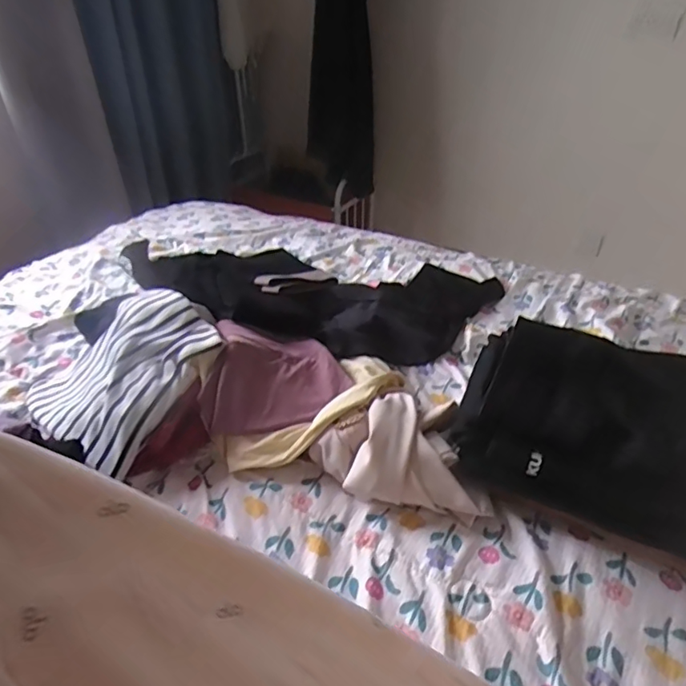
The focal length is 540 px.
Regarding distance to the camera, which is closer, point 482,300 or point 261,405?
point 261,405

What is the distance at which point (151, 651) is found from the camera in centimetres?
41.9

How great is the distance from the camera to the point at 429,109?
2.15 metres

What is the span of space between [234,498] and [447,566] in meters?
0.28

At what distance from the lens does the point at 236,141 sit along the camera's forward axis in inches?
97.77

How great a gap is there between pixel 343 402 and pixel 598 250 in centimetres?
174.8

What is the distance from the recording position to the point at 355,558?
64.3cm

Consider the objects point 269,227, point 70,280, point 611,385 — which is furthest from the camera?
point 269,227

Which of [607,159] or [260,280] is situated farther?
[607,159]

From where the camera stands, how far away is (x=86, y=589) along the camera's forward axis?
0.40 m

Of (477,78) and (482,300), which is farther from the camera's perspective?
(477,78)

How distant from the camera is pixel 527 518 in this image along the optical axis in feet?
2.23

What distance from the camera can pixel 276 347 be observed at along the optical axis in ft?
2.80

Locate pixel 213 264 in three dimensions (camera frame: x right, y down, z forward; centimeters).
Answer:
(-28.4, -17.3, 118.3)

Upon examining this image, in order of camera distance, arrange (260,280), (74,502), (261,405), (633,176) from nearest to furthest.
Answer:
(74,502) → (261,405) → (260,280) → (633,176)

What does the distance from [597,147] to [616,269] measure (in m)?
0.47

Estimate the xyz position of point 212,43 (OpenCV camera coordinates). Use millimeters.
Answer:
(-528, -1213, 2180)

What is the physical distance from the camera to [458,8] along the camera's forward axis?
198.8cm

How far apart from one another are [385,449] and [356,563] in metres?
0.14

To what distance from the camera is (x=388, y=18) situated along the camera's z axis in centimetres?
197.1

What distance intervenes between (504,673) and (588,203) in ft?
6.30

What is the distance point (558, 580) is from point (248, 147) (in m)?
2.44

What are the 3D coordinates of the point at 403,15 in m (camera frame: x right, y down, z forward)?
(0.222, -1.199, 1.971)
